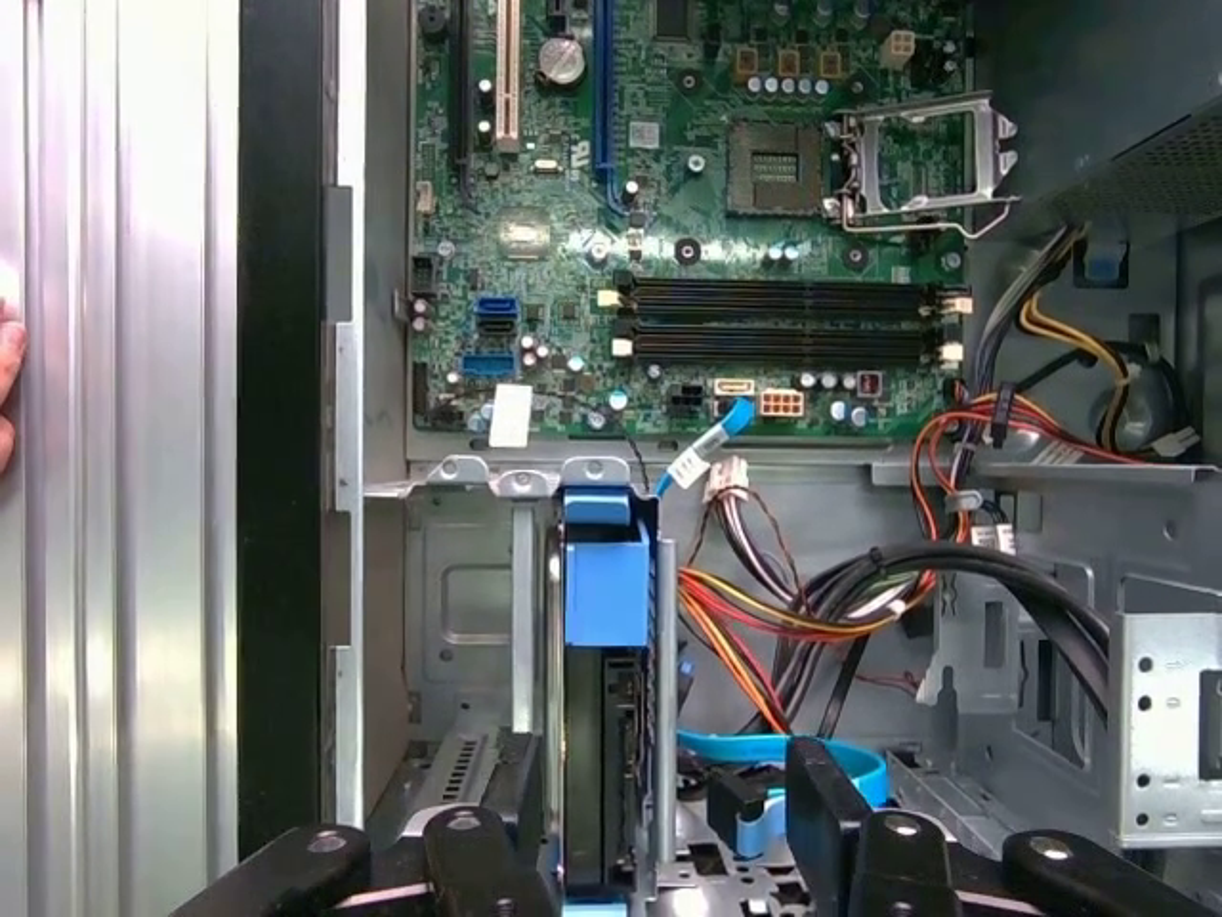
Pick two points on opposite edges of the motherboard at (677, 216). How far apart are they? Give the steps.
True size ≈ 22.9 cm
Opposite edges: (412, 214), (943, 220)
Size in the image = sqrt((943 - 412)^2 + (220 - 214)^2) = 531 px
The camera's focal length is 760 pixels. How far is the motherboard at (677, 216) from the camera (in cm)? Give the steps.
Depth = focal length * true size / size in the image = 760 * 22.9 / 531 = 32.8 cm
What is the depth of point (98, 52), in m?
0.335
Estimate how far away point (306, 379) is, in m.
0.170
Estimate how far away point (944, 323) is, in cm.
32.8
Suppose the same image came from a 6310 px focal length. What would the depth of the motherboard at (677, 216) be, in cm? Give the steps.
Depth = focal length * true size / size in the image = 6310 * 22.9 / 531 = 272.1 cm
